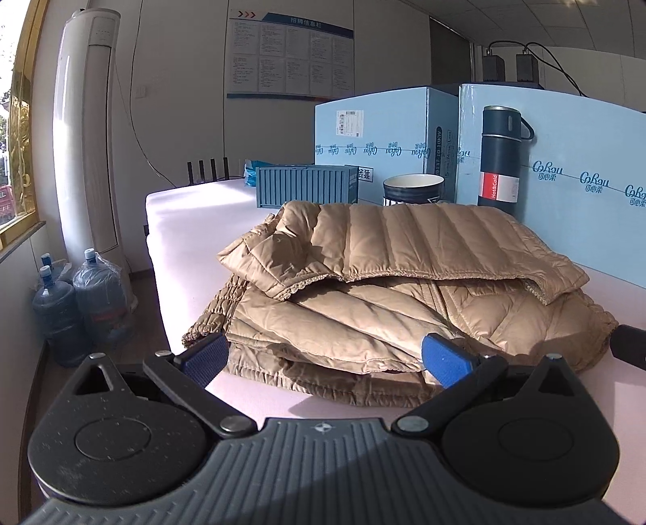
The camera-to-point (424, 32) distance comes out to 2.63m.
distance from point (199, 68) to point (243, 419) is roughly 2.32m
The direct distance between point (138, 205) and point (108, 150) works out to 0.58m.
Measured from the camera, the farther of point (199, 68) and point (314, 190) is point (199, 68).
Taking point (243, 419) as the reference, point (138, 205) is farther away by 1.71m.
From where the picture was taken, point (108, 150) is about 1.24m away.
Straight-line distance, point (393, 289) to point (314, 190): 0.42m.
